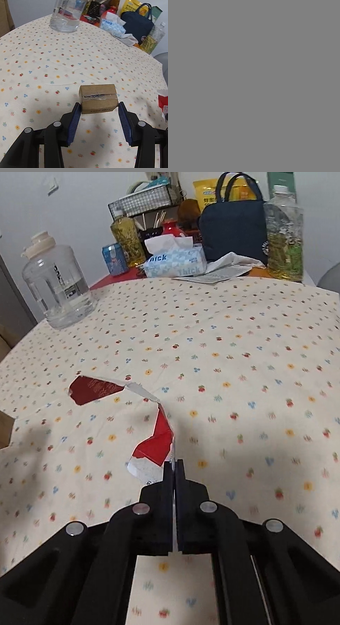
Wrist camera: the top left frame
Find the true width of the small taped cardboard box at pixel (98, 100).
4.6 centimetres, roughly.

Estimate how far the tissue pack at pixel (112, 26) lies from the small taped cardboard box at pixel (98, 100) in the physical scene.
It comes to 47.4 centimetres.

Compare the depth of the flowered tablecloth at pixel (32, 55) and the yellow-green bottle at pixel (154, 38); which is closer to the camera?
Going with the flowered tablecloth.

